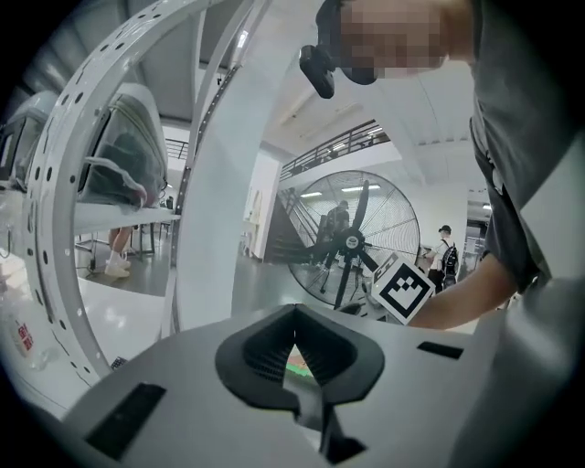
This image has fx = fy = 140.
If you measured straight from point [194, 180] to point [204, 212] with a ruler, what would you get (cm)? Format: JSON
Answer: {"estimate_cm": 12.8}
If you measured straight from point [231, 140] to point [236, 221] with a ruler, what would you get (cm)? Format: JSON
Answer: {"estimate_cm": 33.6}
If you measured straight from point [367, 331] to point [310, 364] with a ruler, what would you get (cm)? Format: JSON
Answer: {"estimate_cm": 5.4}
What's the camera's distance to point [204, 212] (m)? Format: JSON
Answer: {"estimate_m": 0.475}
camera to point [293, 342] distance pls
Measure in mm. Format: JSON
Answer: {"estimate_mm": 95}
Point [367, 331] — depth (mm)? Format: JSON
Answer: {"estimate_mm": 62}
